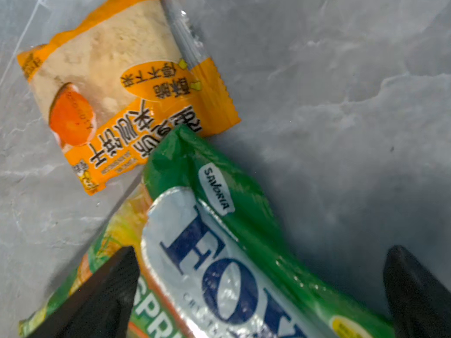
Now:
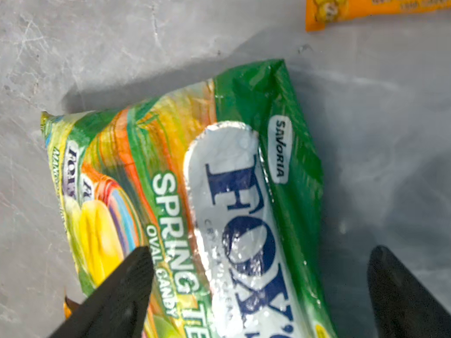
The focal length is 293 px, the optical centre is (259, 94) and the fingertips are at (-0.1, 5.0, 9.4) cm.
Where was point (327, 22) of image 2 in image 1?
[94, 188]
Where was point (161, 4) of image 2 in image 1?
[16, 198]
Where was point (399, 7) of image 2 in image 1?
[115, 172]
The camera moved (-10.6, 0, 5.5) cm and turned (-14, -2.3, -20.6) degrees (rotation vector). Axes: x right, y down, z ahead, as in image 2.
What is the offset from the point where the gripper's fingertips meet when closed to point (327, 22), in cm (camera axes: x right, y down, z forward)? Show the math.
Same point in image 1: (94, 188)
Lens distortion: small
With the camera's turn undone = (94, 188) rotated by (14, 2.3, 20.6) degrees = (103, 55)
Disparity in x = 103 − 327 = -224 px
Pixels from centre = 103 − 259 = -156 px
Depth = (focal length × move right − pixels from centre × move ahead) / disparity = (293 × (-10.6) − (-156) × 5.5) / (-224) = (-3105.8 − (-858)) / (-224) = -2247.8 / (-224) = 10.0 cm
Right of the camera ≈ 2.3 cm
Down from the camera ≈ -2.3 cm
From the fingertips = (right, down, depth) − fingertips = (2.3, -2.3, 10.0) − (-0.1, 5.0, 9.4) = (2.4, -7.3, 0.6) cm
Would the fingertips close on that exact spot? no
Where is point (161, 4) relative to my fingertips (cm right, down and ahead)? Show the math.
Same point in image 1: (16, 198)
Lens distortion: small
With the camera's turn undone = (16, 198) rotated by (14, 2.3, 20.6) degrees = (32, 38)
Disparity in x = 32 − 161 = -129 px
Pixels from centre = 32 − 259 = -227 px
Depth = (focal length × move right − pixels from centre × move ahead) / disparity = (293 × (-10.6) − (-227) × 5.5) / (-129) = (-3105.8 − (-1248.5)) / (-129) = -1857.3 / (-129) = 14.4 cm
Right of the camera ≈ -4.8 cm
Down from the camera ≈ -4.2 cm
From the fingertips = (right, down, depth) − fingertips = (-4.8, -4.2, 14.4) − (-0.1, 5.0, 9.4) = (-4.7, -9.2, 5.0) cm
Would the fingertips close on that exact spot? no
